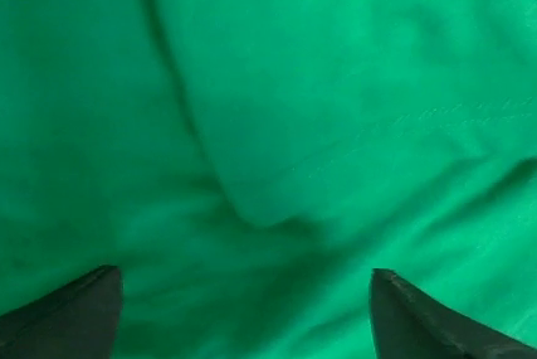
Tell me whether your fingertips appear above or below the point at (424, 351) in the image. The fingertips appear above the point at (424, 351) in the image.
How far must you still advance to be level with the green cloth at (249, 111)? Still 32 millimetres.
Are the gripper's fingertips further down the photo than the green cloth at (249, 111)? Yes.
